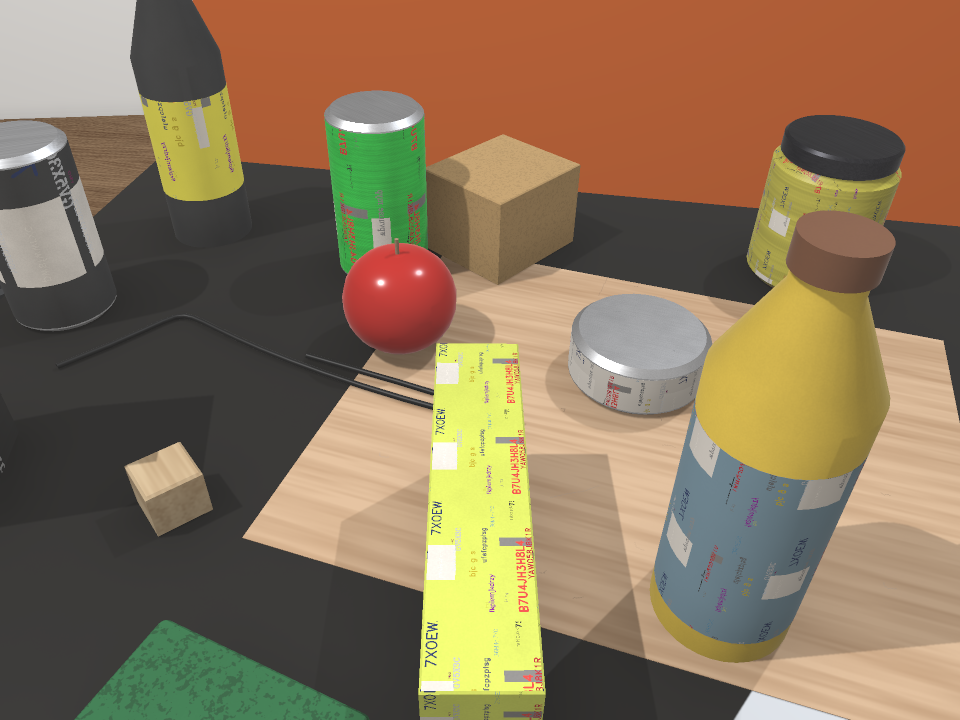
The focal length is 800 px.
Query: Which one is closer up, point (500, 193) or the bottle at (775, 445)?
Result: the bottle at (775, 445)
Query: how far away is point (500, 193) from point (217, 138)
In cm, please. Round it.
Result: 21 centimeters
Query: distance camera the can at (377, 171)
In cm, please. Round it.
Result: 52 centimeters
